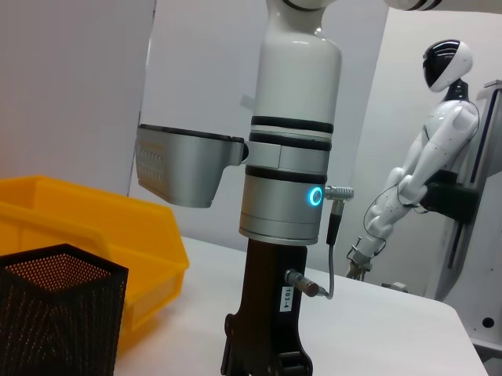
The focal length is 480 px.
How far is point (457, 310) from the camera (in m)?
2.01
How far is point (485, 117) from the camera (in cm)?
192.7
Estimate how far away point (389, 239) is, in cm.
262.3
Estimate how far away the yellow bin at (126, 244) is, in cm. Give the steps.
Physical size ≈ 23.4 cm
Edge pixels: (14, 178), (174, 298)
Apparent size = √((174 - 14)² + (298 - 178)²) = 200 px
Distance = focal length × physical size / apparent size = 480 × 23.4 / 200 = 56.2 cm
